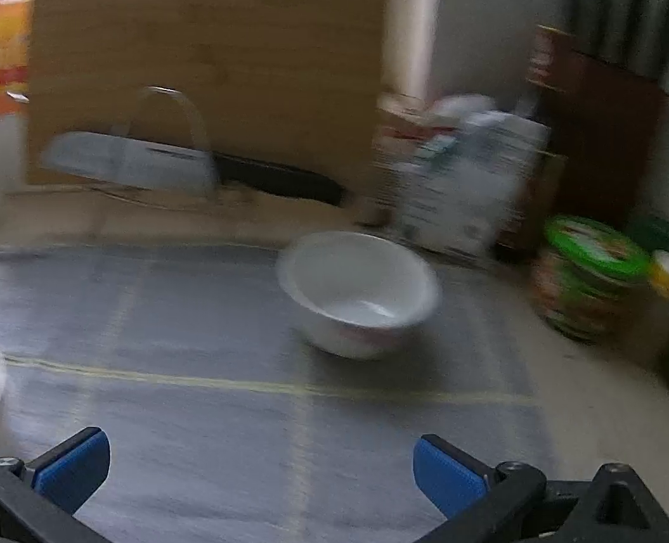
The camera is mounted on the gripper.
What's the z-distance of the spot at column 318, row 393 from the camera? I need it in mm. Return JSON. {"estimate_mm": 309}
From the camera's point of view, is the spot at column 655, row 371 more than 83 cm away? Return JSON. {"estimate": false}
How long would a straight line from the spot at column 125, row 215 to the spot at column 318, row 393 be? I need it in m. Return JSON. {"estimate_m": 0.296}
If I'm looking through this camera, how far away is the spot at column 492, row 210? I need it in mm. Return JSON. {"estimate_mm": 428}
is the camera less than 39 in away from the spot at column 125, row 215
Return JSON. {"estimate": true}
